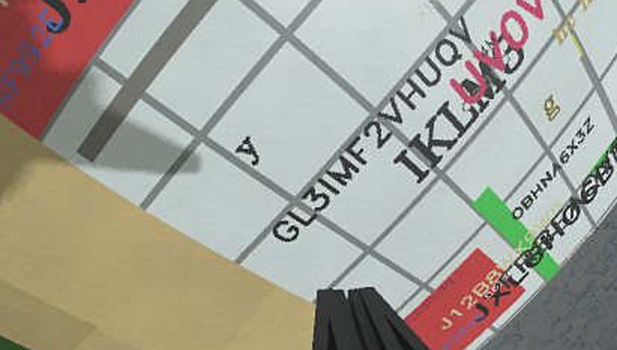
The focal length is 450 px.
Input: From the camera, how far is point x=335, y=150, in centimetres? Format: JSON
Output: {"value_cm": 16.8}
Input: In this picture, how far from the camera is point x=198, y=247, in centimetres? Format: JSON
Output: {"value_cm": 17.3}
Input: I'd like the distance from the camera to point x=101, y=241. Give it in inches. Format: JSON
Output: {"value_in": 6.3}
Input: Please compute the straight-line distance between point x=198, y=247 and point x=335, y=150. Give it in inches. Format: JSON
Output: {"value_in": 2.6}
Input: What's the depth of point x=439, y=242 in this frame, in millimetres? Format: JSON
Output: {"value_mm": 207}
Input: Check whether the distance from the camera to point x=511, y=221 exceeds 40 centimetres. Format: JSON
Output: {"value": false}
